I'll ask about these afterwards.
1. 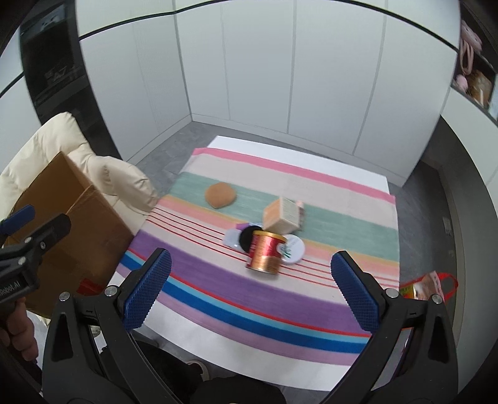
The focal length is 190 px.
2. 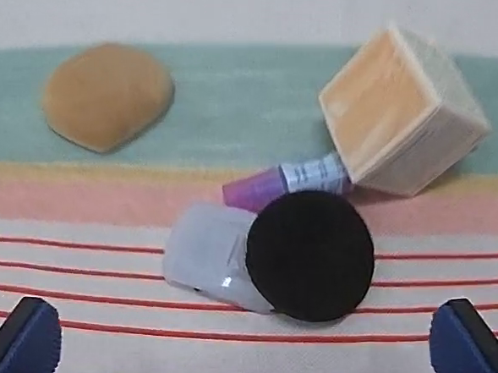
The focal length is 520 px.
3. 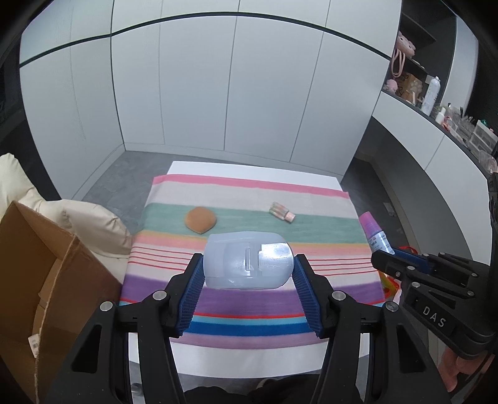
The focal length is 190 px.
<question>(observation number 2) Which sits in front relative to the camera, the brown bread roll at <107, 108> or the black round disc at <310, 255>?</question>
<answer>The black round disc is nearer the lens.</answer>
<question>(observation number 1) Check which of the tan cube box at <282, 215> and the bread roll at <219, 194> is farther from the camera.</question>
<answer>The bread roll, I'd say.</answer>
